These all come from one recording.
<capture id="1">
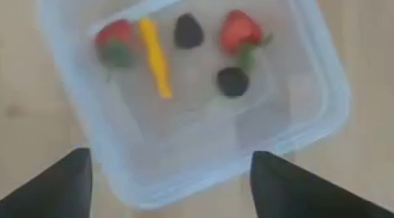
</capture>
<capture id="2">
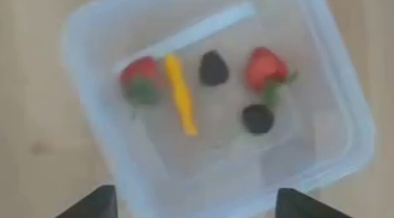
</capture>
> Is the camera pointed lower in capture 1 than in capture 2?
yes
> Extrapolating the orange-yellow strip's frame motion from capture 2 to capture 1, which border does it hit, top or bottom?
top
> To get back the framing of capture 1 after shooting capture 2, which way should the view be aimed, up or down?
down
